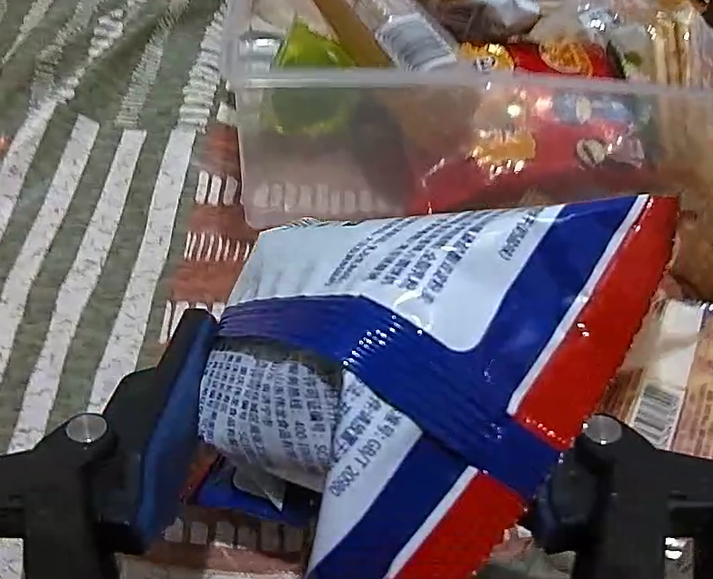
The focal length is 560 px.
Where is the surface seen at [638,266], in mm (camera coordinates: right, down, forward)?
(42, -2, 76)

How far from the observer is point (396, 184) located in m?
0.205

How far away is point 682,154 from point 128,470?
244 millimetres

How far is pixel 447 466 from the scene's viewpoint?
72 millimetres

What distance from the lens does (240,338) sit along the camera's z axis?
0.336 ft

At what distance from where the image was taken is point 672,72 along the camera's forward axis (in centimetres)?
22.4

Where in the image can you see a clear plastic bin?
[255,174]

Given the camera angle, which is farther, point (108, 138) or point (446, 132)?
point (108, 138)

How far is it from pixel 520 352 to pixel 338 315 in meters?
0.028

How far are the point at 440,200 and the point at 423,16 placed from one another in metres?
0.076

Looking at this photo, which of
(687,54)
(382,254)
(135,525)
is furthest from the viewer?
(687,54)

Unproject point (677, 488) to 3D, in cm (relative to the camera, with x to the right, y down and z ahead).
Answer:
(4.8, 3.3, 7.2)

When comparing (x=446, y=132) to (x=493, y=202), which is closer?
(x=446, y=132)

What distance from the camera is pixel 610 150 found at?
209 millimetres

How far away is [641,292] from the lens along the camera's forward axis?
7.7 cm

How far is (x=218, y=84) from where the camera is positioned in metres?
0.258

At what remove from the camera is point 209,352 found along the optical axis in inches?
4.20

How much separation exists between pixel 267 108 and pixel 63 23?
0.172m
